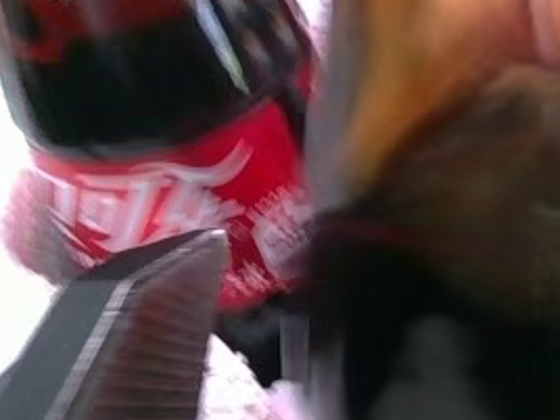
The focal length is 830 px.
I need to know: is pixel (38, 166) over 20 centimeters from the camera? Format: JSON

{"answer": false}

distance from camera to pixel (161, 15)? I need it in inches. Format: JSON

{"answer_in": 4.6}

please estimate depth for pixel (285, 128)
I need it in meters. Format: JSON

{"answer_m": 0.130}

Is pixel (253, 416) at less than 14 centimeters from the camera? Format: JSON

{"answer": true}

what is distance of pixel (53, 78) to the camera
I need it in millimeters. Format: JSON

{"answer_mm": 123}

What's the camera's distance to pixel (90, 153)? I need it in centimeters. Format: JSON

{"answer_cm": 12.5}

